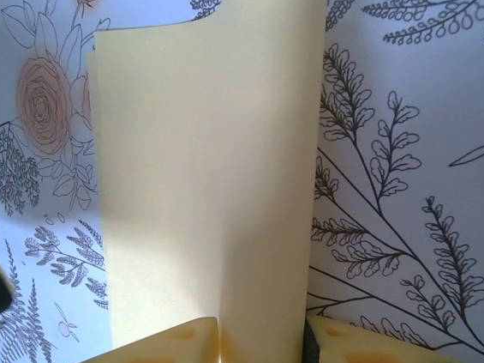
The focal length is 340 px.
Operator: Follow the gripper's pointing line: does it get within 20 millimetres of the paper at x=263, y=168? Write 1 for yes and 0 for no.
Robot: 0
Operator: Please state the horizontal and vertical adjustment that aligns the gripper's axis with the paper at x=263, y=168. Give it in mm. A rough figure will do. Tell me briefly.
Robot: Shift 1 millimetre right and 43 millimetres up.
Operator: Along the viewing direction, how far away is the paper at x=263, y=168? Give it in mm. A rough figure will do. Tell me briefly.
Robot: Looks like 87 millimetres.
